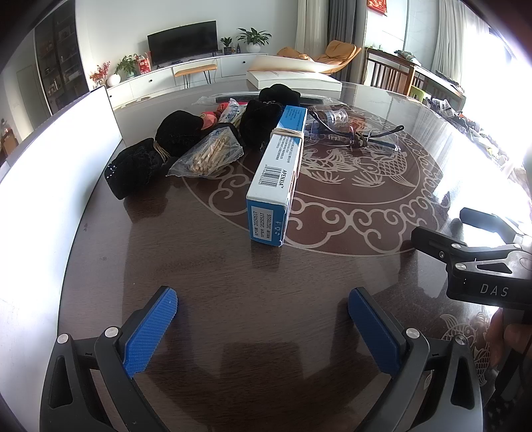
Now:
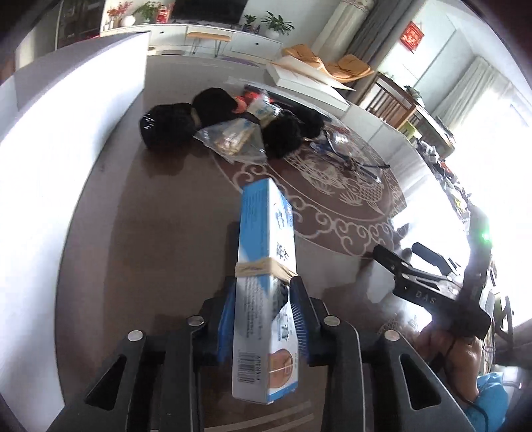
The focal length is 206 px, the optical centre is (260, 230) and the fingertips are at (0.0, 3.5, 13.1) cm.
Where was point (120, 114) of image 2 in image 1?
[100, 169]
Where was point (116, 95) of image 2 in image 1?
[90, 154]
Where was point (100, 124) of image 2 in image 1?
[77, 185]
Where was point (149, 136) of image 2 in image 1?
[116, 183]
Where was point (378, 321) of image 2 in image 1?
[438, 325]
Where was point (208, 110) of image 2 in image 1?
[174, 137]
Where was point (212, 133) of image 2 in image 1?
[184, 159]
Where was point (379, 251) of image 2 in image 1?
[419, 237]
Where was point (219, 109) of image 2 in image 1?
[185, 132]
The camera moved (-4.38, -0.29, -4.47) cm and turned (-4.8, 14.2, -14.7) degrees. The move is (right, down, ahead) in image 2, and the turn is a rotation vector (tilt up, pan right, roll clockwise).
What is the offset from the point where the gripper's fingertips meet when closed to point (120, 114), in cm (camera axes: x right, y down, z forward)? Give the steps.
Same point in image 1: (100, 169)
Lens distortion: too large to triangulate
Depth by eye: about 17.7 cm
Right of the camera: about -17.2 cm
Down from the camera: about -14.2 cm
From the fingertips = (right, down, depth) - fingertips = (-17.2, -14.2, 17.7) - (0.0, 3.5, 13.1) = (-17.2, -17.7, 4.6) cm
Between the fingers? no
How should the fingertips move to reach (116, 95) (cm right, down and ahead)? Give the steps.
Same point in image 1: (90, 154)
Lens distortion: too large to triangulate
Depth by eye: about 14.6 cm
Right of the camera: about -15.8 cm
Down from the camera: about -14.8 cm
From the fingertips = (right, down, depth) - fingertips = (-15.8, -14.8, 14.6) - (0.0, 3.5, 13.1) = (-15.8, -18.3, 1.5) cm
Between the fingers? no
